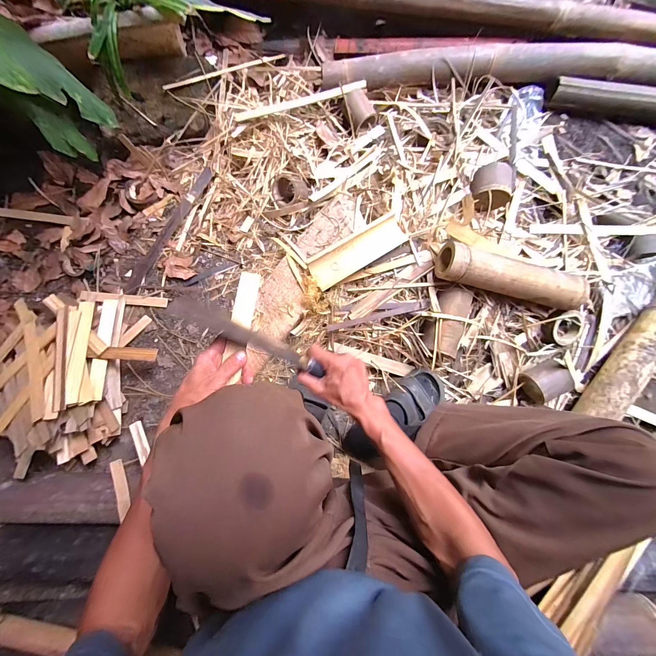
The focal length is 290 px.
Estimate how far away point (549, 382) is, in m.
0.60
